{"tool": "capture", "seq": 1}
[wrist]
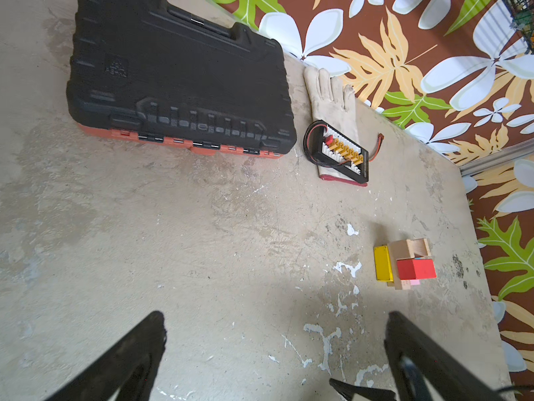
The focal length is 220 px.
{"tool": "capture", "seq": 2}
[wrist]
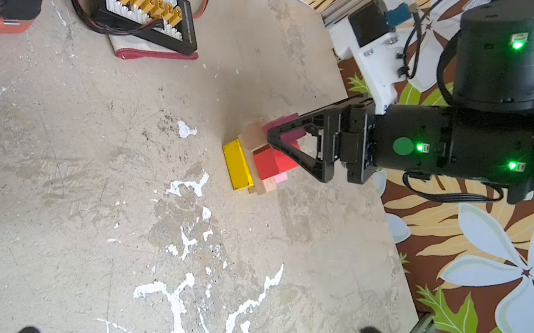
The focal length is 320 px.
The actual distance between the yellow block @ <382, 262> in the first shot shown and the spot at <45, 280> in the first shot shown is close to 46.0 cm.
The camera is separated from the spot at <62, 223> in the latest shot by 23.5 cm.
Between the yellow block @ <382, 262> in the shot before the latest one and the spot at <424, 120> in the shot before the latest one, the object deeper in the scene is the spot at <424, 120> in the shot before the latest one.
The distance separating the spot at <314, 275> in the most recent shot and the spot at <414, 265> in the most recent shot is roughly 43.1 cm.
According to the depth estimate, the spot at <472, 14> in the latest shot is 25.5 cm from the camera.
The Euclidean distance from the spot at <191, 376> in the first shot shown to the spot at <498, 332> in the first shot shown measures 78.2 cm.
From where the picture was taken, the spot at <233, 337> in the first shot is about 27.3 cm away.
